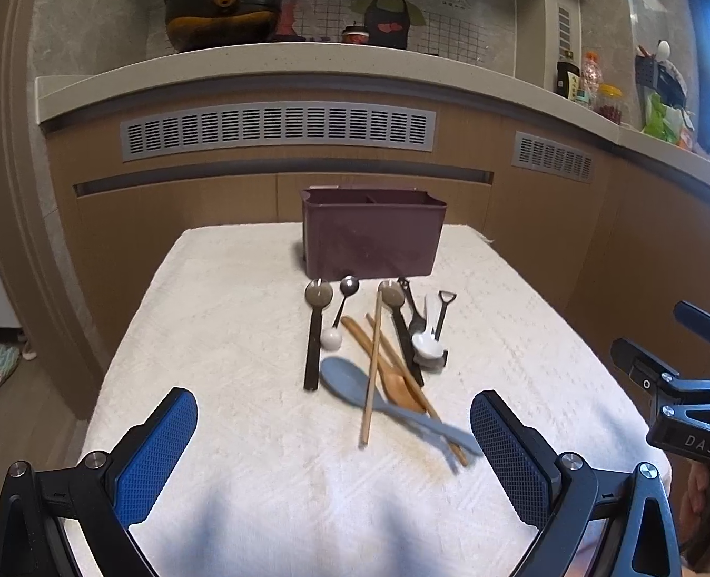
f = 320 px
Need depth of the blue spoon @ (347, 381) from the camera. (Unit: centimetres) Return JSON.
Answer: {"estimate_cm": 26.5}
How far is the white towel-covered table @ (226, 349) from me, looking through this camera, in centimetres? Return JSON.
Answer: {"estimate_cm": 30.0}
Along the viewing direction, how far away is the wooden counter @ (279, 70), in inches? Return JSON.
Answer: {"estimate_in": 17.0}
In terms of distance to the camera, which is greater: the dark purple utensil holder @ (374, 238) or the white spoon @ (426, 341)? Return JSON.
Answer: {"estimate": "dark purple utensil holder"}
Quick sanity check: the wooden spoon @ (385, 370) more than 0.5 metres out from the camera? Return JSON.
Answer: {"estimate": false}
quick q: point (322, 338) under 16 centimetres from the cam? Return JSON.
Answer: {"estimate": false}
